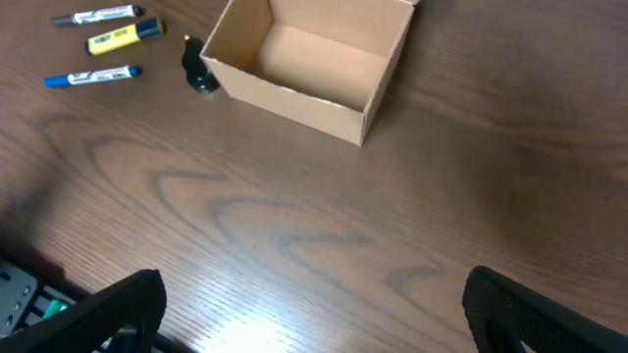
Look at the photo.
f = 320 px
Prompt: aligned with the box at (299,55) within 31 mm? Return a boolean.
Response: False

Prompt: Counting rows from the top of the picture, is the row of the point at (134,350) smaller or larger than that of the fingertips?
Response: The row number is larger for the point at (134,350).

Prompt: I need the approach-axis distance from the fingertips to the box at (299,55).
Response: It's 16 in.

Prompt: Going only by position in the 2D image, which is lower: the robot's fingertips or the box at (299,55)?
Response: The robot's fingertips are lower in the 2D image.

